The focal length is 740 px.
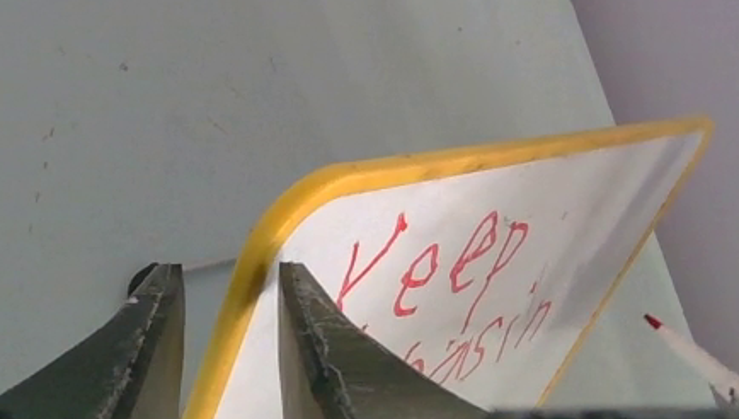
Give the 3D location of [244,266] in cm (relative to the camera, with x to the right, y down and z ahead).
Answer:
(-2.6, 1.2, 15.1)

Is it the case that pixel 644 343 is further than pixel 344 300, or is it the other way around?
pixel 644 343

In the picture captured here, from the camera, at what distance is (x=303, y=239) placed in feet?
0.51

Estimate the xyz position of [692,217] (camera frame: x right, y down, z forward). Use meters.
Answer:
(0.312, 0.007, 0.792)

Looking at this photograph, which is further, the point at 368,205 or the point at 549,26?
the point at 549,26

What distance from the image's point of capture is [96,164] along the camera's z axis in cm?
31.2

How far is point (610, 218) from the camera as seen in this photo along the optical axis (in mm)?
331

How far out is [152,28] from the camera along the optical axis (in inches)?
14.18

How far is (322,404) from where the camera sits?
0.08 m

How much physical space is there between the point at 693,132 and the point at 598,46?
53.0cm

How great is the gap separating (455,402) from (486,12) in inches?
24.01

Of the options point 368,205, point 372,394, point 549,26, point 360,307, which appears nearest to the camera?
point 372,394

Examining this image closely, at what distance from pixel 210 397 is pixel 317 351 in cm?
7.9

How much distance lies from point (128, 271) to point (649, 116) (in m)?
0.65

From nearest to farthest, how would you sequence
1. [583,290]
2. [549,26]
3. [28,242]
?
[28,242] < [583,290] < [549,26]

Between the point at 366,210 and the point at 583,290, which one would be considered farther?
the point at 583,290

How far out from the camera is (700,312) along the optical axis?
791 millimetres

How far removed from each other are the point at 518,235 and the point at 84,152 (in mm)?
185

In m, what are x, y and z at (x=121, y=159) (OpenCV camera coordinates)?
(-0.114, -0.023, 0.323)

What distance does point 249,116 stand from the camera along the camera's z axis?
1.296 ft

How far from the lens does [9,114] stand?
11.25 inches

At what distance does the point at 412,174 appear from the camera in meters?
0.17

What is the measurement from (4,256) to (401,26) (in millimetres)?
354
